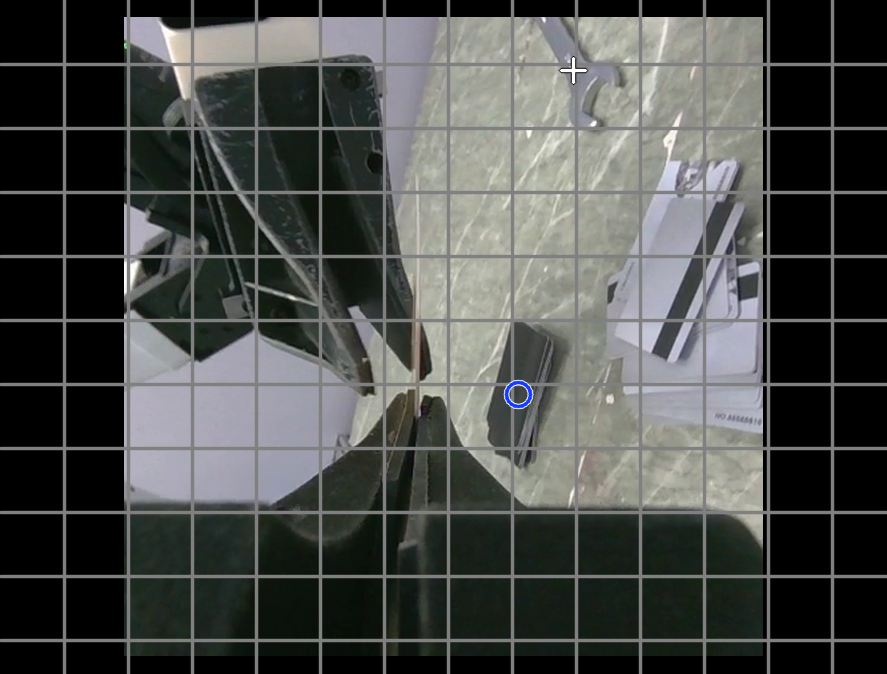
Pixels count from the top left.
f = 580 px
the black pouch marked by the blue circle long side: 10.2 centimeters.
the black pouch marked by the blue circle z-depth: 43.4 centimeters.
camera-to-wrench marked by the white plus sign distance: 43.8 centimeters.
